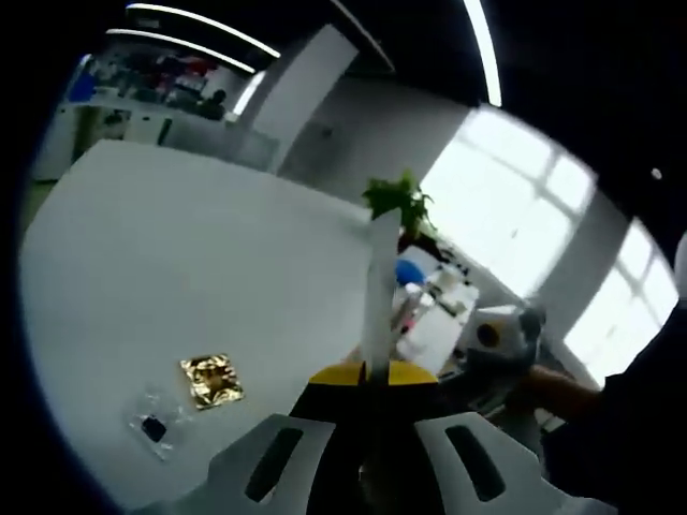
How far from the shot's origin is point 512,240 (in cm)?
188.3

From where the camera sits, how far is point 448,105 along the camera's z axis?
6.910 feet

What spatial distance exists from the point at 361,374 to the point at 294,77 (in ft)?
9.16

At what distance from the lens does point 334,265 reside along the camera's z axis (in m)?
0.61

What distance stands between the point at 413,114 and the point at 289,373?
9.601 ft

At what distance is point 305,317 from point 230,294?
13.4cm

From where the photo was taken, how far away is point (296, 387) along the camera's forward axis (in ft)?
0.80

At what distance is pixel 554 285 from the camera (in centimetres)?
164.7

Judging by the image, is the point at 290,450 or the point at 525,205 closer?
the point at 290,450

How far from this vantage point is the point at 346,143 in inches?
106.63

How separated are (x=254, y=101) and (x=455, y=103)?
2.35 metres

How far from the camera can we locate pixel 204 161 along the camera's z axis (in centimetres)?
71.3

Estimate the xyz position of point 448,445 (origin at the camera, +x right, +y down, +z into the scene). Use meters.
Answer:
(0.023, 0.050, 0.044)

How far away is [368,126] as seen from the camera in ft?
8.41

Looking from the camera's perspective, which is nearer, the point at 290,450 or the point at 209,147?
the point at 290,450

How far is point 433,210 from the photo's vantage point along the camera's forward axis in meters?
2.28

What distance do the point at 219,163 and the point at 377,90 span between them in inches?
106.89

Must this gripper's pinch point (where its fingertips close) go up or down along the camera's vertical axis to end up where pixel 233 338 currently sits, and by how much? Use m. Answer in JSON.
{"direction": "down", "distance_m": 0.046}

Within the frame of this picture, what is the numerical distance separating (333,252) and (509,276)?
1.94 m

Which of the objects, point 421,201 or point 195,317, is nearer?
point 195,317

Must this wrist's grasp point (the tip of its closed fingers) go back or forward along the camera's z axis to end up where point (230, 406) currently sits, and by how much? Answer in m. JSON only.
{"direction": "forward", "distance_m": 0.049}

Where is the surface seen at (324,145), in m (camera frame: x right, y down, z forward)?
(-0.559, -1.664, 2.849)

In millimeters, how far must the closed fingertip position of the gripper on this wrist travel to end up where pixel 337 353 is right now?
241

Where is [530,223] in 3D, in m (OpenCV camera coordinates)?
(1.629, -0.398, 1.779)

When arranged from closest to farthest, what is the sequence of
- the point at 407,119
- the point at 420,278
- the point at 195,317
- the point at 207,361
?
1. the point at 207,361
2. the point at 195,317
3. the point at 420,278
4. the point at 407,119

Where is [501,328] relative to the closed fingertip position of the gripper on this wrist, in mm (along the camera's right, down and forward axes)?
(136, 13, 63)

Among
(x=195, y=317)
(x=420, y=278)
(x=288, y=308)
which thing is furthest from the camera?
(x=420, y=278)
